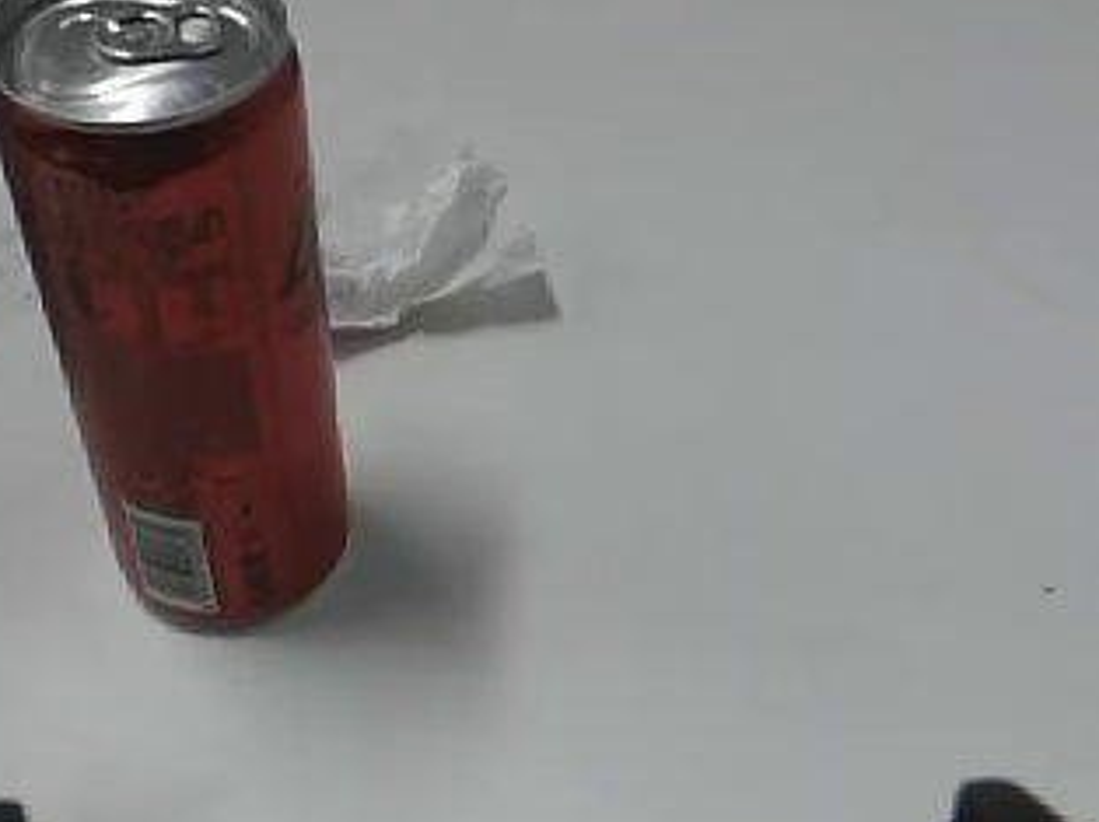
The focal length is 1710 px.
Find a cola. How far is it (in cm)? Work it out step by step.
Location: (176, 285)
Edges: (45, 320), (320, 251)
Apparent span = sqrt((320 - 45)^2 + (320 - 251)^2) = 284 px
Actual span ≈ 5.4 cm
Depth = focal length * actual span / apparent span = 1710 * 5.4 / 284 = 32.5 cm
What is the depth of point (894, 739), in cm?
37.7
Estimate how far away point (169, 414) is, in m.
0.34
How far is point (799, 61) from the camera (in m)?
0.52
